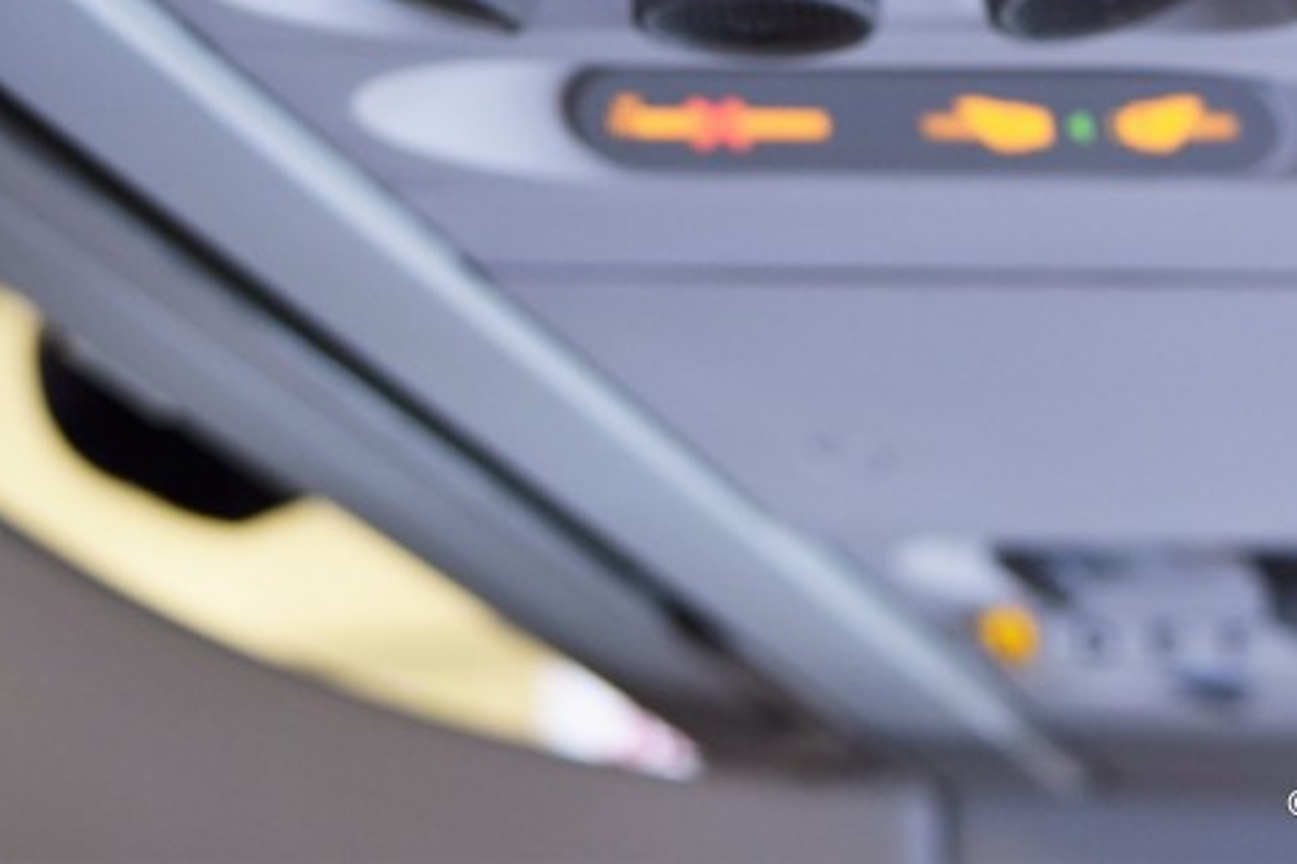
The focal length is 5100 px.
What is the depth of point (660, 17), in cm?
96.5
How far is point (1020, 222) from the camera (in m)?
1.036
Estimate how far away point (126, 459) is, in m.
1.277
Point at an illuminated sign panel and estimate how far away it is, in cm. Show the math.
Position in the image: (927, 124)
Edges: (573, 118), (1276, 129)
Apparent size = sqrt((1276 - 573)^2 + (129 - 118)^2) = 703 px
Real size: about 13.9 cm
Distance = focal length * real size / apparent size = 5100 * 13.9 / 703 = 100.8 cm
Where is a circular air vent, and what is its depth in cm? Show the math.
Position in the image: (758, 14)
Edges: (636, 12), (870, 17)
Apparent size = sqrt((870 - 636)^2 + (17 - 12)^2) = 234 px
Real size: about 4.4 cm
Distance = focal length * real size / apparent size = 5100 * 4.4 / 234 = 95.9 cm
